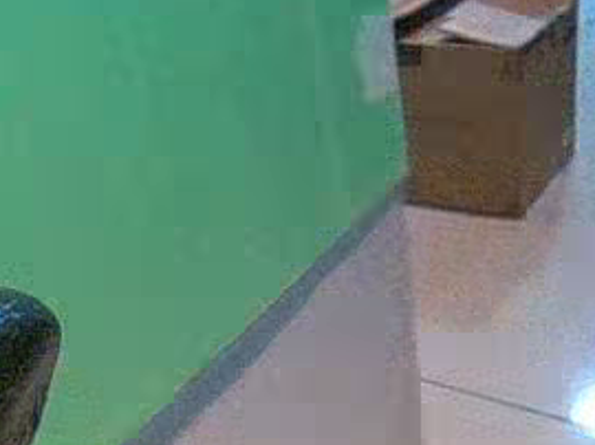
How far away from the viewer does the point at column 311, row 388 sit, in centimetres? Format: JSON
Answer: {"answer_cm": 46.1}
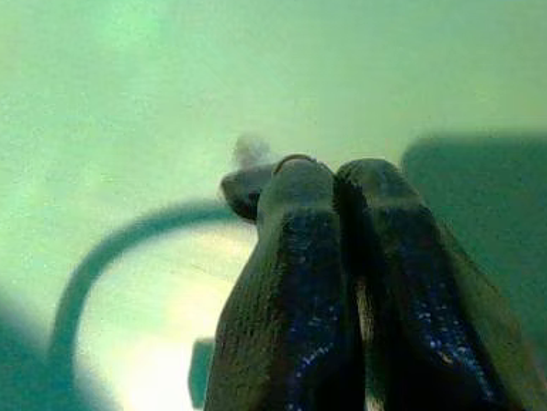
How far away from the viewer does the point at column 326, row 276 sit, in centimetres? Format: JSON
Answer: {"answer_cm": 6.7}
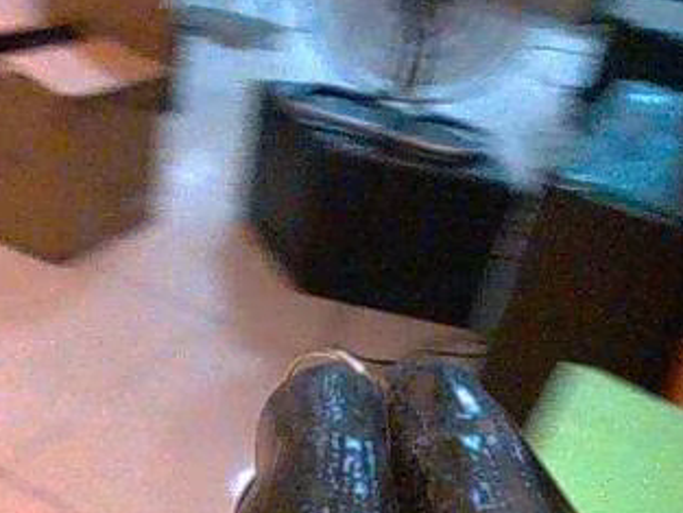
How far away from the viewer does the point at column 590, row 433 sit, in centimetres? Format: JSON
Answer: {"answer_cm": 48.7}
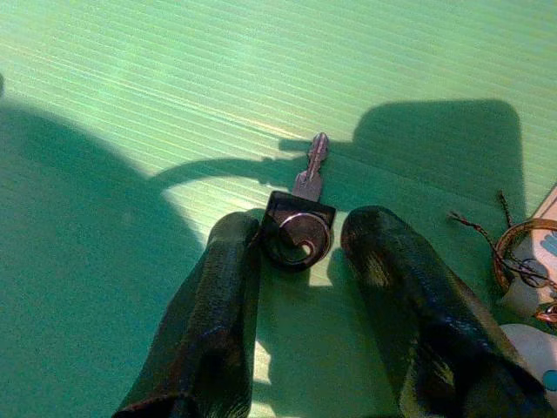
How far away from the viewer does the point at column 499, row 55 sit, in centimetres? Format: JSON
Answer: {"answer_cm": 11.1}
